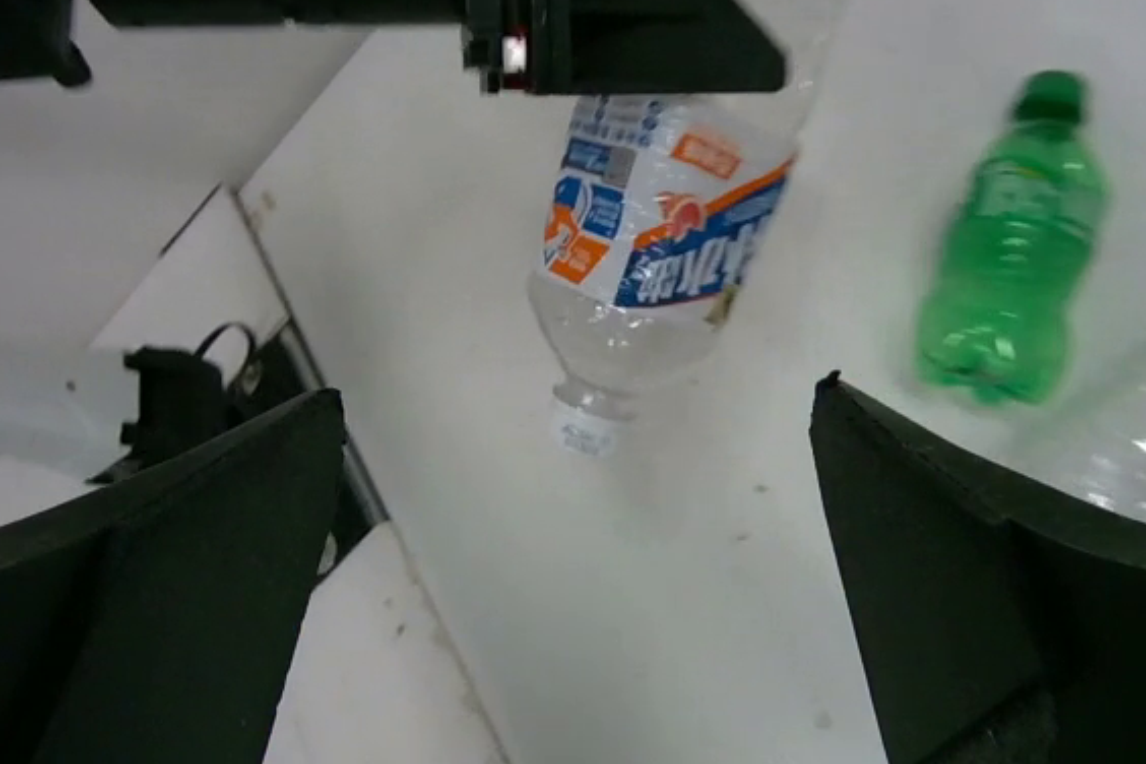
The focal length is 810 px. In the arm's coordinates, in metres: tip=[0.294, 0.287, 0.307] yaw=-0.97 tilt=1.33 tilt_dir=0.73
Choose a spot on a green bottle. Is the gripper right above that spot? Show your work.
Green bottle: pixel (1023, 232)
Spot straight below the gripper: (885, 553)
Offset right in the picture: about 0.087 m
Offset up in the picture: about 0.116 m
Picture right, in the arm's axes = (cos(yaw), sin(yaw)) = (cos(-0.97), sin(-0.97)) = (0.565, -0.825)
Picture up, in the arm's axes = (-sin(yaw), cos(yaw)) = (0.825, 0.565)
Move = offset right * picture right + offset up * picture up = 0.087 * (0.565, -0.825) + 0.116 * (0.825, 0.565) = (0.145, -0.006) m
Goal = tip + move = (0.294, 0.287) + (0.145, -0.006) = (0.439, 0.281) m
Length of the move = sqrt(0.145^2 + (-0.006)^2) = 0.145 m
Lined up (within 0.02 m)? 0.145 >= 0.02, so no
